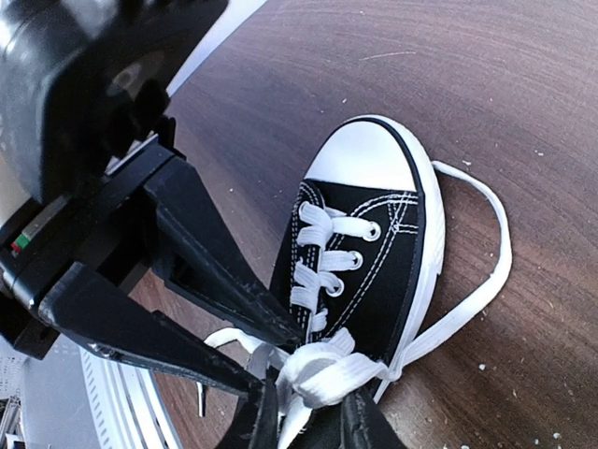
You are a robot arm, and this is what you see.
Could you estimate how far pixel 403,127 is from the camera? [mm] A rough figure will do. Answer in JSON.
=> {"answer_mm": 172}
Which sits closer to the camera, pixel 212,131 or pixel 411,212, in this frame? Answer in JSON.
=> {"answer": "pixel 411,212"}
Am I right that pixel 182,147 is closer to the camera than pixel 92,225, or not? Answer in JSON.
=> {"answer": false}
Give the depth of pixel 248,284 relative to the camera. [mm] A rough figure will do. Answer in JSON.
=> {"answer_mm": 105}
I'm wondering how far pixel 92,225 is from pixel 248,284. [mm] A rough figure will do. Answer in JSON.
=> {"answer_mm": 55}
Tell me if pixel 282,43 is beyond 200 millimetres from the camera. Answer in JSON.
=> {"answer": true}
Estimate how far pixel 212,131 lies from pixel 282,43 in the physical scene. [mm] A rough figure will do. Answer in JSON.
=> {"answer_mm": 146}
